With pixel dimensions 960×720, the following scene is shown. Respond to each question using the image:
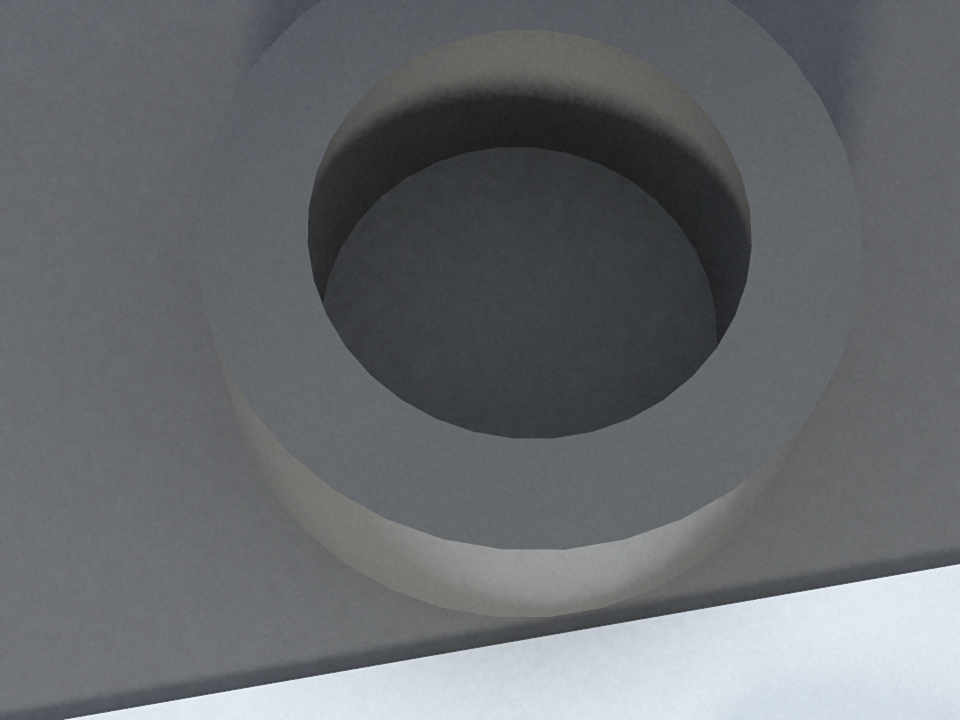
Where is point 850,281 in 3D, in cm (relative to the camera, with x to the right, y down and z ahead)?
(6.3, -1.3, 36.7)

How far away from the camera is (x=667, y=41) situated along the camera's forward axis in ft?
1.254

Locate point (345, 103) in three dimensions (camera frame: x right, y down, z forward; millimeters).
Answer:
(-23, -45, 377)

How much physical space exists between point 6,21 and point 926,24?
7.31 inches

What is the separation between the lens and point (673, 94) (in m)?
0.383

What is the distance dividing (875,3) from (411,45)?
111 millimetres

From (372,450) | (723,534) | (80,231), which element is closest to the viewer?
(372,450)

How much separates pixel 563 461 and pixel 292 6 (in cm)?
13.1

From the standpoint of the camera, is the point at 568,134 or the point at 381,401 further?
the point at 568,134

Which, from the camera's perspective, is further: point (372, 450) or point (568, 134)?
point (568, 134)

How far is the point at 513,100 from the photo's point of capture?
1.339ft

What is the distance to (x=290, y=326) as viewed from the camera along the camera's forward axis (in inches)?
14.27

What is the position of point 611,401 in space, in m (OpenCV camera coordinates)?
(0.025, 0.008, 0.410)

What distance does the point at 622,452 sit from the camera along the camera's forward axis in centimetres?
35.6

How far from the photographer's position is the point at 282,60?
1.244 feet

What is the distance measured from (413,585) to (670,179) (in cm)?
9.2

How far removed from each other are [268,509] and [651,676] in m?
0.077

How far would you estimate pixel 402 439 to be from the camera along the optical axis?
1.168ft

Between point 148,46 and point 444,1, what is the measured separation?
0.078 metres

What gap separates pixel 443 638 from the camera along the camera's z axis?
1.292 ft

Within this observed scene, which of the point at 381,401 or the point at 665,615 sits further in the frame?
the point at 665,615

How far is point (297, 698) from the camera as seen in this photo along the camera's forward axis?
38.8 cm

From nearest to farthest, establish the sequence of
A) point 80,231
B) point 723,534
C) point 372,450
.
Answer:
1. point 372,450
2. point 723,534
3. point 80,231
